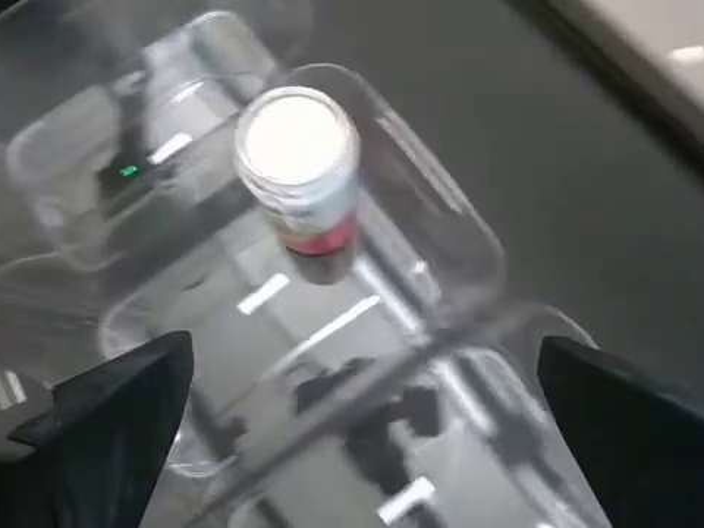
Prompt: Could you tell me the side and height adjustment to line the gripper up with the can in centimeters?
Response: Adjust 2.4 cm left and 3.1 cm up.

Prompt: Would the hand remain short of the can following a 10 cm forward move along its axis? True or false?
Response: true

